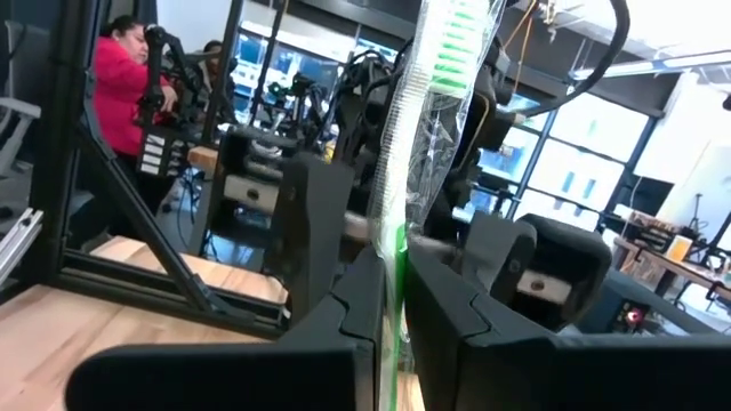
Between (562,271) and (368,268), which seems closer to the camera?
(368,268)

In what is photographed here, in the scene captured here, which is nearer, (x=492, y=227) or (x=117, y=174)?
(x=492, y=227)

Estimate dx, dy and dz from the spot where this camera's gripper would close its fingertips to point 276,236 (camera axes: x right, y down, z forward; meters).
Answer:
(-0.047, -0.004, 0.049)

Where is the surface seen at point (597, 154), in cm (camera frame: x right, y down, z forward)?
(283.2, -57.2, 446.8)

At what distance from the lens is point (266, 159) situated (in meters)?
0.175

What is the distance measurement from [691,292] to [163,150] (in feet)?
12.394

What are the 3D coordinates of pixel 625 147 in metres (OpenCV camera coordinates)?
(3.155, -0.653, 4.449)

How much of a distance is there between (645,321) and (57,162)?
347.9 cm

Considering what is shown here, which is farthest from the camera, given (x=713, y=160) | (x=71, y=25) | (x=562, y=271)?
(x=713, y=160)

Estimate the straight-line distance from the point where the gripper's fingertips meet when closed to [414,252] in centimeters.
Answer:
1.2

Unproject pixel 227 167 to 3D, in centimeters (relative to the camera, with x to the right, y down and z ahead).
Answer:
(-6.3, -1.6, 17.4)

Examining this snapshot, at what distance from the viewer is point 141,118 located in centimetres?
151.7

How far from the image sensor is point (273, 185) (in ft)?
0.582

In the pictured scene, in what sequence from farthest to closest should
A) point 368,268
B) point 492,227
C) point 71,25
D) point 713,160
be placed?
point 713,160, point 71,25, point 492,227, point 368,268

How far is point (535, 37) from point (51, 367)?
465.7cm

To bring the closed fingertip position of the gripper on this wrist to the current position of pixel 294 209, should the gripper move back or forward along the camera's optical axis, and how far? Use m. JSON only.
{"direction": "forward", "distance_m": 0.036}

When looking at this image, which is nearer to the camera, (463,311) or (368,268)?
(463,311)

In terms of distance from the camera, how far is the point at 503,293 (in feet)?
0.512

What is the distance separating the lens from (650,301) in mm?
2669

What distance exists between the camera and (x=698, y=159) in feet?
14.203

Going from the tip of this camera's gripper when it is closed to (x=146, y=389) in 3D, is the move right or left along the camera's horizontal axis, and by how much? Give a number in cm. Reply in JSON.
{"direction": "left", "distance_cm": 3.2}

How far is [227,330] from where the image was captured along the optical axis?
529 millimetres

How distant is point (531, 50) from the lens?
4035 millimetres

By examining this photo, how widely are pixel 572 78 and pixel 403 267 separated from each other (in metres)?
4.788

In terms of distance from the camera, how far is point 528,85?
4.097m

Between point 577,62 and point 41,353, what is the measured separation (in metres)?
4.833

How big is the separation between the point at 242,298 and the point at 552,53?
14.717 feet
